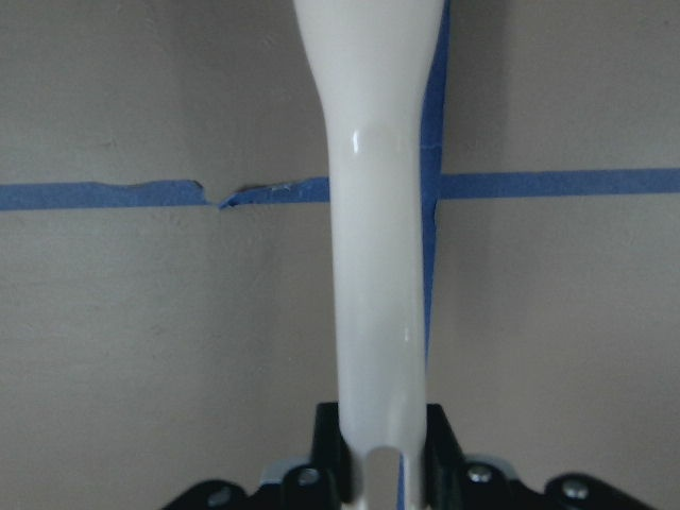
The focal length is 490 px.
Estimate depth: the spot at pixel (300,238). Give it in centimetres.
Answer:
I'd say 19.2 cm.
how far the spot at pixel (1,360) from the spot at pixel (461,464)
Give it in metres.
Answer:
Just about 0.198 m.
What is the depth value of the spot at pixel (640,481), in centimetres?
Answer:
Its depth is about 25.5 cm.
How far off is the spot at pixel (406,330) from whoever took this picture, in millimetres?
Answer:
That's 117 mm.
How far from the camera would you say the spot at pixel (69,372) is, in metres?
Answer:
Close to 0.214 m.
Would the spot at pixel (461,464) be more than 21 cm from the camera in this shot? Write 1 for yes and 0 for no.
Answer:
0
